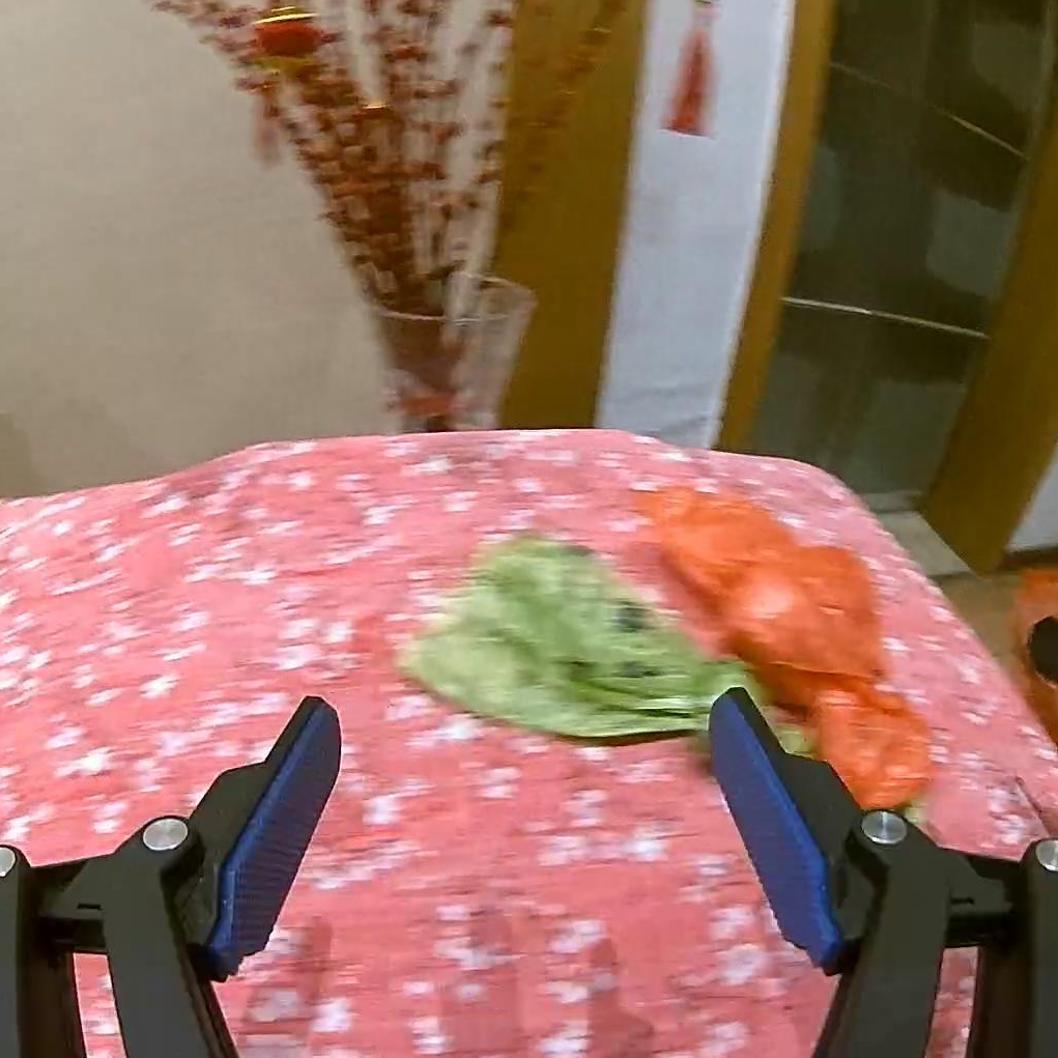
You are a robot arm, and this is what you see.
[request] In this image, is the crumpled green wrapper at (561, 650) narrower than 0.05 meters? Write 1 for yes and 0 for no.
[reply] 0
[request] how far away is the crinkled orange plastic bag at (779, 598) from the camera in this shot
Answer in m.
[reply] roughly 0.215 meters
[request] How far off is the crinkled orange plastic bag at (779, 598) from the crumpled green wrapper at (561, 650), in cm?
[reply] roughly 8.1 centimeters
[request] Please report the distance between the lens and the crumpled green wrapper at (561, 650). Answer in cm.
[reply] roughly 22.4 centimeters
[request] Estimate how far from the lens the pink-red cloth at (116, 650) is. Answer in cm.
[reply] roughly 21.1 centimeters
